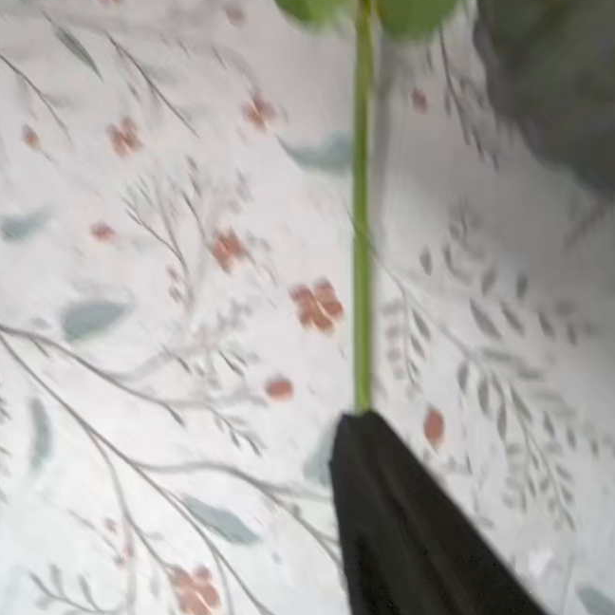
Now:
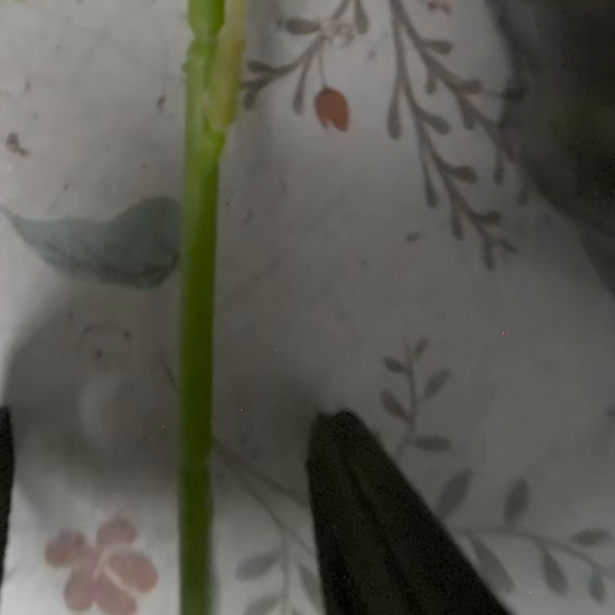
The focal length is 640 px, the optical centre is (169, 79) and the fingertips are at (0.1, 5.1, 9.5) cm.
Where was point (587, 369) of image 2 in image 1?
[552, 221]
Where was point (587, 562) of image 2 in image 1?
[565, 322]
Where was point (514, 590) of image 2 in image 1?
[525, 335]
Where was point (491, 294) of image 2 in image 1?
[498, 183]
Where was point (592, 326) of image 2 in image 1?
[552, 198]
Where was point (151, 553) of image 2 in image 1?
[340, 298]
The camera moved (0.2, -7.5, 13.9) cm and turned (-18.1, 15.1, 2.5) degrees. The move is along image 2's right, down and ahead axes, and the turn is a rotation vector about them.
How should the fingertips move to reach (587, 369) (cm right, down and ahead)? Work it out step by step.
Match in image 1: (552, 221)
Lens distortion: small
Without the rotation = (552, 221) rotated by (18.1, -15.1, -2.5) degrees = (346, 0)
Disparity in y = 0 − 369 = -369 px
Pixels from centre = 0 − 79 = -79 px
Depth = (focal length × move down − pixels from centre × move ahead) / disparity = (640 × (-7.5) − (-79) × 13.9) / (-369) = (-4800 − (-1098.1)) / (-369) = -3701.9 / (-369) = 10.0 cm
Right of the camera ≈ 6.6 cm
Down from the camera ≈ 4.2 cm
Offset = (right, down, depth) − fingertips = (6.6, 4.2, 10.0) − (0.1, 5.1, 9.5) = (6.5, -0.9, 0.5) cm
Is that point where the fingertips would close? no
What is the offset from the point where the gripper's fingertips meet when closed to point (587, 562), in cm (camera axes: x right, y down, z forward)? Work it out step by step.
Match in image 1: (565, 322)
Lens distortion: small
Without the rotation = (565, 322) rotated by (18.1, -15.1, -2.5) degrees = (349, 83)
Disparity in y = 83 − 562 = -479 px
Pixels from centre = 83 − 79 = 4 px
Depth = (focal length × move down − pixels from centre × move ahead) / disparity = (640 × (-7.5) − 4 × 13.9) / (-479) = (-4800 − 55.6) / (-479) = -4855.6 / (-479) = 10.1 cm
Right of the camera ≈ 6.6 cm
Down from the camera ≈ 7.1 cm
Offset = (right, down, depth) − fingertips = (6.6, 7.1, 10.1) − (0.1, 5.1, 9.5) = (6.5, 2.0, 0.6) cm
Is that point where the fingertips would close? no
